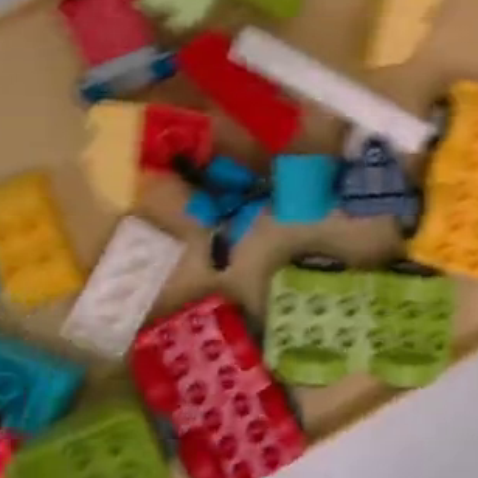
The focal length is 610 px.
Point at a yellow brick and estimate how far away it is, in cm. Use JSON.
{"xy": [25, 241], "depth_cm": 29.0}
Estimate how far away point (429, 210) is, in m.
0.303
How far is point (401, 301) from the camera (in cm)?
30.7
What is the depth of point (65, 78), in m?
0.304
